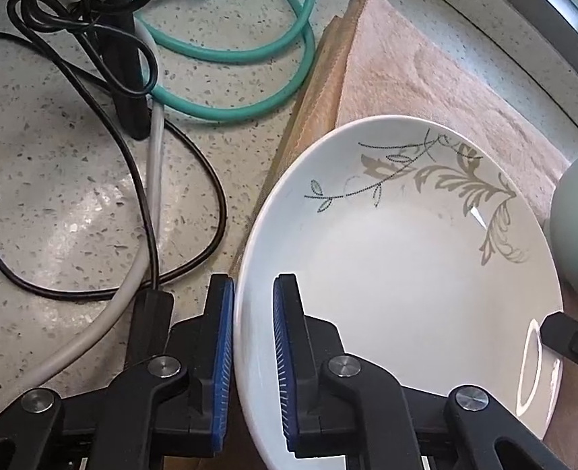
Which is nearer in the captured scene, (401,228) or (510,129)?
(401,228)

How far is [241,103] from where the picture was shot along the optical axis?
220 millimetres

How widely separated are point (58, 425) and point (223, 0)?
0.26 meters

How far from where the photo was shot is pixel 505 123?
278 mm

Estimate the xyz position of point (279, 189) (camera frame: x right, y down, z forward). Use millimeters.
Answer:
(-3, -15, 139)

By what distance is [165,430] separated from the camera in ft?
0.23

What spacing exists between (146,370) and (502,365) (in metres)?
0.18

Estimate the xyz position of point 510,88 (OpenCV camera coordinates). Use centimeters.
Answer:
(23.9, -14.5, 37.5)

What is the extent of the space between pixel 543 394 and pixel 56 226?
0.24 m

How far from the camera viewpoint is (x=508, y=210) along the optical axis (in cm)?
19.8

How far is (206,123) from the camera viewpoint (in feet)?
0.68

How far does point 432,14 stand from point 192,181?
314 millimetres

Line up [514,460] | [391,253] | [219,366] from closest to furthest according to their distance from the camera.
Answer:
[514,460], [219,366], [391,253]

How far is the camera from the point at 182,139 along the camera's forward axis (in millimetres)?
197

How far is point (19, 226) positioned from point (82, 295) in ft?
0.14

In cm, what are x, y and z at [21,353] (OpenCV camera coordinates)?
(-10.6, 5.2, 13.8)

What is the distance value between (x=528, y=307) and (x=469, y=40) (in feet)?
0.99

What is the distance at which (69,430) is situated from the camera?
66mm

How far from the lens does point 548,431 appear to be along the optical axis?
0.677 ft

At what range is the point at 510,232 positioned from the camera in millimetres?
199

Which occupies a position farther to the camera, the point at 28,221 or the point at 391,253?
the point at 391,253

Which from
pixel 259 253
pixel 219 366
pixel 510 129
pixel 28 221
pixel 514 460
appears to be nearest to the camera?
pixel 514 460
